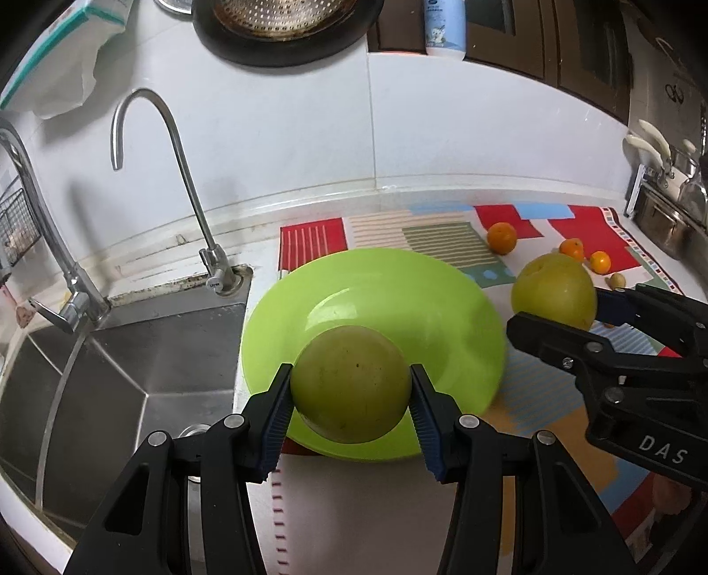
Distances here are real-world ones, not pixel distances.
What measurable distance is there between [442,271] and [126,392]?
561 millimetres

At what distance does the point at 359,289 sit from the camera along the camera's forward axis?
273mm

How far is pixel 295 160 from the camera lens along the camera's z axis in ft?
1.066

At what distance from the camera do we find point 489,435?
0.066 meters

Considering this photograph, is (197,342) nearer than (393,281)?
No

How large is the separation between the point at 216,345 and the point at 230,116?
1.019ft

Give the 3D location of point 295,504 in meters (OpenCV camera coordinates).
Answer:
(-0.034, 0.128, 0.132)

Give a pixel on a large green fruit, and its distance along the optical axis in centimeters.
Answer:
(352, 383), 8.5 centimeters

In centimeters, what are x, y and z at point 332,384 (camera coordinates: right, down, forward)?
(-0.6, 2.7, 8.5)

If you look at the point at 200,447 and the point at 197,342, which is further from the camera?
the point at 197,342

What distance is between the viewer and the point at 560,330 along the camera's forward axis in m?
0.087

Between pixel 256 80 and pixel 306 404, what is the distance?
355 millimetres

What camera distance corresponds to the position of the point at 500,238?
294 millimetres

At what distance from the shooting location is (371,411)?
3.36 inches

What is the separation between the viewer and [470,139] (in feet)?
1.076

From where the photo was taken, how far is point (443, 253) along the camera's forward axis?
31.6cm

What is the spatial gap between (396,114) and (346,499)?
1.345ft

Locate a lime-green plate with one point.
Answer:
(398, 301)

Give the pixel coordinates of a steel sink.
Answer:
[111,354]

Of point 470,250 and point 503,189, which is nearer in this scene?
point 470,250
